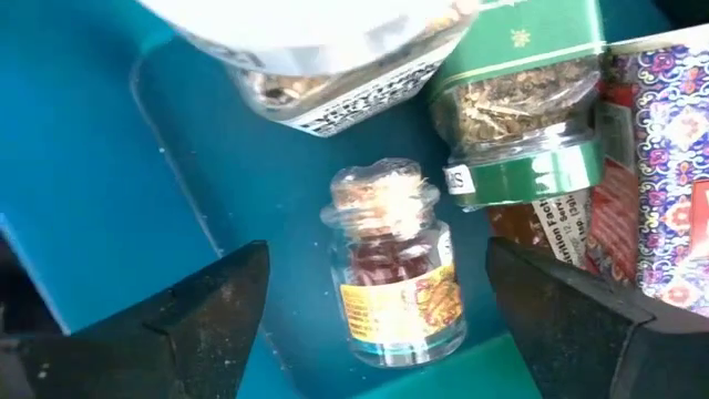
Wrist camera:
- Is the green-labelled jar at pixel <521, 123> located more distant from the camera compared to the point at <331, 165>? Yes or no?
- no
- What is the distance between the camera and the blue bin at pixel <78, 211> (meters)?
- 0.101 m
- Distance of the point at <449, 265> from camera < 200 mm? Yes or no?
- yes
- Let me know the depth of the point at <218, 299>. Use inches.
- 2.9 in
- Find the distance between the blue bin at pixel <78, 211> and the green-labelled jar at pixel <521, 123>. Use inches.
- 5.0 in
